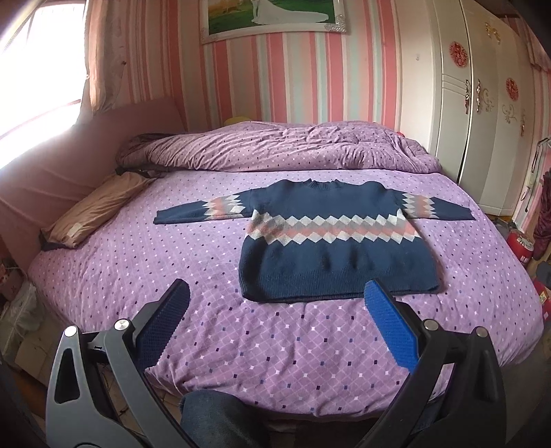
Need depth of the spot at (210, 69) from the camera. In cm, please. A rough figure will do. Approx. 162 cm.
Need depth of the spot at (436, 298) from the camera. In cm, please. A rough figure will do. Approx. 38 cm.
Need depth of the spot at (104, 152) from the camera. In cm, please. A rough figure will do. Approx. 106 cm.
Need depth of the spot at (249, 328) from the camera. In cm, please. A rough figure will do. Approx. 39 cm.
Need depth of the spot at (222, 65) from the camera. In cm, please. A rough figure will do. Approx. 159 cm.
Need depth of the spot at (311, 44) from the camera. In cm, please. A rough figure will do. Approx. 139 cm.
